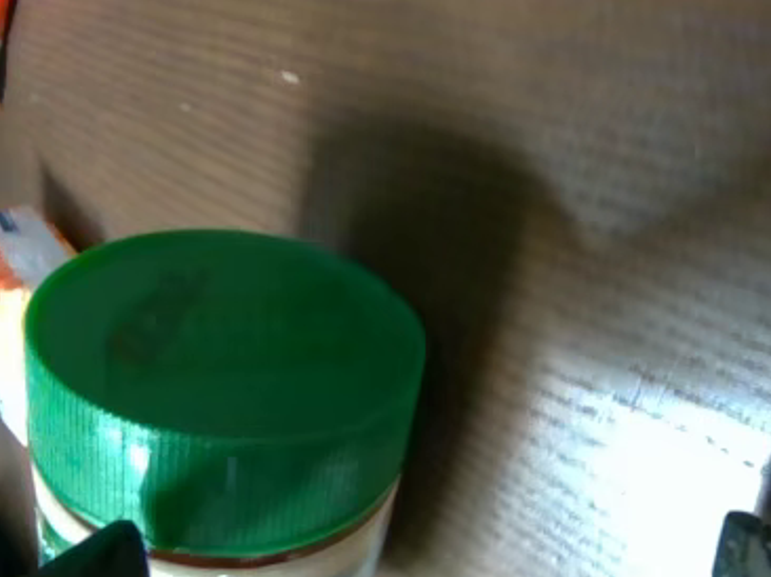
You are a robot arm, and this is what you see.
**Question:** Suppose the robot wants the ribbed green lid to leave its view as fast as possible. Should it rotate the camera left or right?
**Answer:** right

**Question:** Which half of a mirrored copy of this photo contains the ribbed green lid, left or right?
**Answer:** right

